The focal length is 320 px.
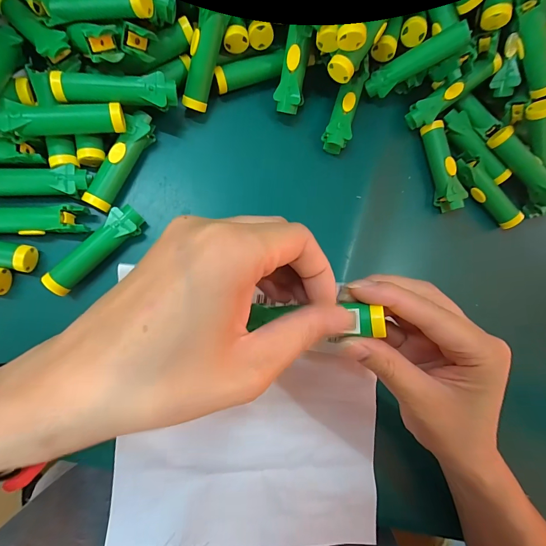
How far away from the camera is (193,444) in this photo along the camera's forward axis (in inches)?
9.90

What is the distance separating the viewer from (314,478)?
0.27 meters

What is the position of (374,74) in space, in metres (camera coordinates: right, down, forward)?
(0.086, -0.167, 0.271)

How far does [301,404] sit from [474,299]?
1.064ft

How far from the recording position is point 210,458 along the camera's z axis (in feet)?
0.83

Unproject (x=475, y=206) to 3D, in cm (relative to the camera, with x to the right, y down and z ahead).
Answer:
(19.5, -6.4, 30.8)

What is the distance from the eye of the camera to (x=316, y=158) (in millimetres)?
295

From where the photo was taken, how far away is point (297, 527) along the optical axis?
255 millimetres

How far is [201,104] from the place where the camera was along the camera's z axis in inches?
10.14

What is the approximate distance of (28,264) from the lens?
0.765 feet

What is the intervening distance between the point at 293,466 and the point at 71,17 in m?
0.37

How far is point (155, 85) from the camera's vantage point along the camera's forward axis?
0.23 meters

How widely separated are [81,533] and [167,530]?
0.06 meters

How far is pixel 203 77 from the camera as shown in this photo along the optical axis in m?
0.25

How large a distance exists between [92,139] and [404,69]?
25.4cm

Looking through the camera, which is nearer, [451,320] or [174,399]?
[174,399]

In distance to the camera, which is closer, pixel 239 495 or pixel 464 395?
pixel 464 395

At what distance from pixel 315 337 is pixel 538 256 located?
1.180ft

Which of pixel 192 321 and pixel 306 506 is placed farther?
pixel 306 506

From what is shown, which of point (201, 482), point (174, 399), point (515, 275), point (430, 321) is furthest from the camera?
point (515, 275)

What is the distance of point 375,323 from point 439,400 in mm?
60

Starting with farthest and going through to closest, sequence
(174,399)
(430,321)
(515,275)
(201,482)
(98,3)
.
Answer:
1. (515,275)
2. (201,482)
3. (98,3)
4. (430,321)
5. (174,399)

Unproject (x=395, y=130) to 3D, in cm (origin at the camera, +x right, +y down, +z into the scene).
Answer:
(11.4, -13.3, 30.0)
